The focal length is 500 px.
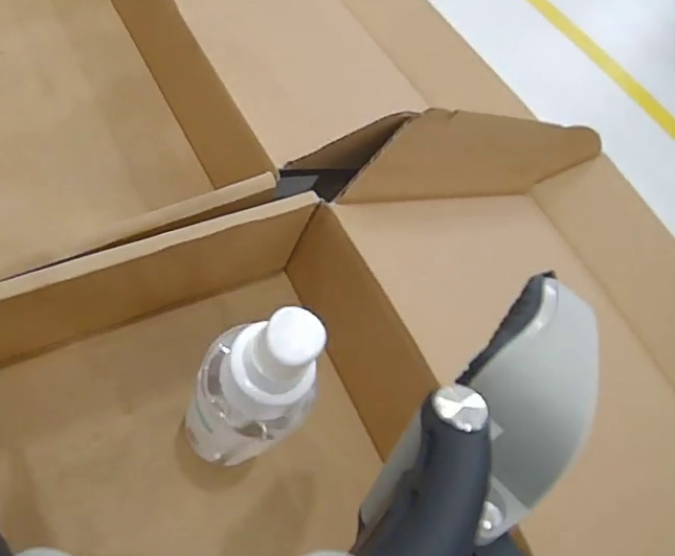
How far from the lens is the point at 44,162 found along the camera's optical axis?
0.276 m

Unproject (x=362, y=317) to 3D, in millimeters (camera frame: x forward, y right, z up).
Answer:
(250, 10, -19)

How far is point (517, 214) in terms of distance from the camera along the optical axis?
0.365m

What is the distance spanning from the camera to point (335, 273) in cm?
25.8

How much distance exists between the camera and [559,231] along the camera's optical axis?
0.392 m

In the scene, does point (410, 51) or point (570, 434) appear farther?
point (410, 51)

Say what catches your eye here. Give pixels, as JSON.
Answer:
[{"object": "small clear spray bottle", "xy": [251, 398]}]

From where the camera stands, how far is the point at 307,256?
0.893 ft

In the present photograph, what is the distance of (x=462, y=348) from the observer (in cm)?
24.5

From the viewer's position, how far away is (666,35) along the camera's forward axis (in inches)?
75.72

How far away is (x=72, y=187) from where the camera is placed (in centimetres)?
27.5

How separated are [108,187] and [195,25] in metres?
0.109

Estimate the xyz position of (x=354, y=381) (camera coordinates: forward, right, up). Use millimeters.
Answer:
(271, 7, -54)

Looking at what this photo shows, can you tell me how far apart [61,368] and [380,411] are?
0.162 metres

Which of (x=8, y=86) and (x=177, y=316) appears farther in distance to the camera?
(x=8, y=86)

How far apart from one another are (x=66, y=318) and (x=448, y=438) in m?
0.195

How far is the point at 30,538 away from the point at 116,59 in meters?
0.303

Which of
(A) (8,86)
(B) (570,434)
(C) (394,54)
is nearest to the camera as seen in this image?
(B) (570,434)
